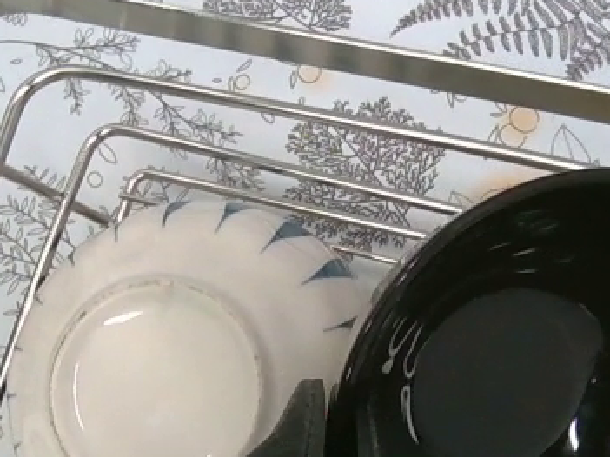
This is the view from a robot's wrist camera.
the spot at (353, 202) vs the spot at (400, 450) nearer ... The spot at (400, 450)
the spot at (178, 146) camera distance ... 10 inches
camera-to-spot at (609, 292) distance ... 7 inches
